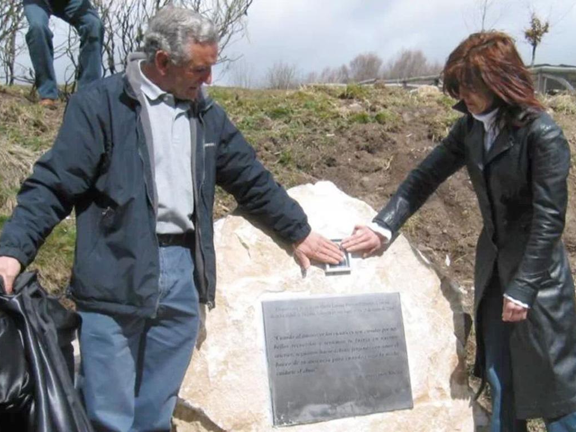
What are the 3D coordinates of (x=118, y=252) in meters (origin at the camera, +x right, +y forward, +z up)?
(-0.63, 2.91, -0.13)

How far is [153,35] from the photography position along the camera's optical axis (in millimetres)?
2973

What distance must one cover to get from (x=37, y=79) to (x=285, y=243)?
4.34 metres

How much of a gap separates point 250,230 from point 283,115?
3496 mm

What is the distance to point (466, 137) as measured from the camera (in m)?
3.40

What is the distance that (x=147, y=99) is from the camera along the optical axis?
3010 mm

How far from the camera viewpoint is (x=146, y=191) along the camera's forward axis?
2.93 metres

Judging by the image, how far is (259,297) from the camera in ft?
11.9

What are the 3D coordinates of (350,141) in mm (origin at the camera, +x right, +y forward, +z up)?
(518, 6496, 618)

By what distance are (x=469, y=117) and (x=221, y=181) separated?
1132 mm

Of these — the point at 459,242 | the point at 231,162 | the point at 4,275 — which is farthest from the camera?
the point at 459,242

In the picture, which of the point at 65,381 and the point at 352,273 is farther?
the point at 352,273

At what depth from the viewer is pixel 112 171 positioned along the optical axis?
2913mm

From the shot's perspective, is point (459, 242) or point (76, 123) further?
point (459, 242)

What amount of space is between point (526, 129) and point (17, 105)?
4865 mm

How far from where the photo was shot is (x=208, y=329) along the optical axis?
11.6ft

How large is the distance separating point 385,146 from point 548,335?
346cm

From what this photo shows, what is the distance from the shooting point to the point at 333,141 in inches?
256

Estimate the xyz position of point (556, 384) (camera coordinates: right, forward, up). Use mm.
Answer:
(1076, 3116, -675)

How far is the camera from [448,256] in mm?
5500

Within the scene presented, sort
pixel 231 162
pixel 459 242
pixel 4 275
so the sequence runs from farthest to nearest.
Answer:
pixel 459 242, pixel 231 162, pixel 4 275

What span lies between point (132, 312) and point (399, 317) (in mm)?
1428

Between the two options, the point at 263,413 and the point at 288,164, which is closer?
the point at 263,413
